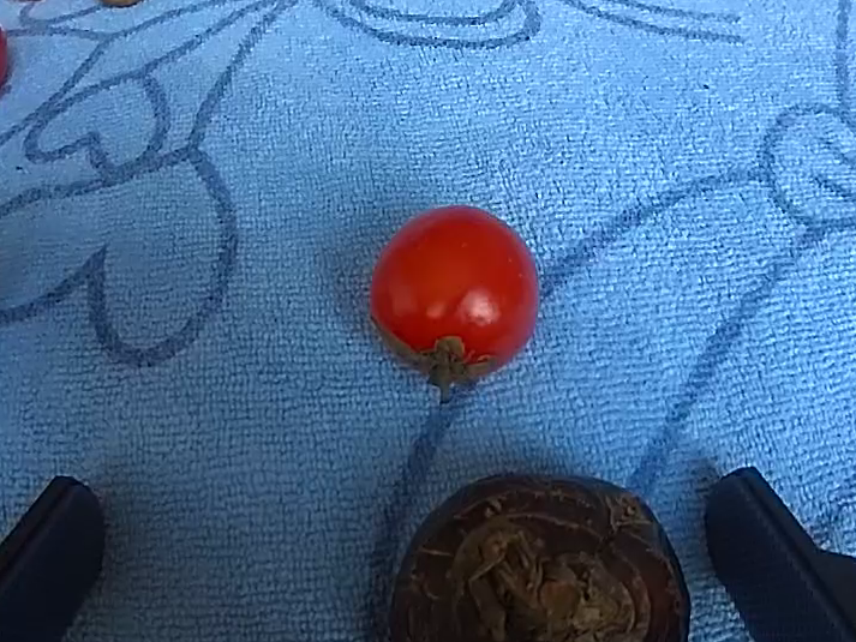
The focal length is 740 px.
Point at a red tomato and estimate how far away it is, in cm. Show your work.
Position in the image: (454, 288)
Edges: (397, 233), (516, 352)
Size in the image = √((516 − 397)² + (352 − 233)²) = 168 px
True size ≈ 2.6 cm
Distance = focal length × true size ÷ size in the image = 740 × 2.6 ÷ 168 = 11.5 cm
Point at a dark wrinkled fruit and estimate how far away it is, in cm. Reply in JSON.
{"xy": [540, 603], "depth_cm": 7.7}
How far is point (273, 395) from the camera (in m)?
0.120
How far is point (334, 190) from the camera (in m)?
0.145
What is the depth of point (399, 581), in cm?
9.0
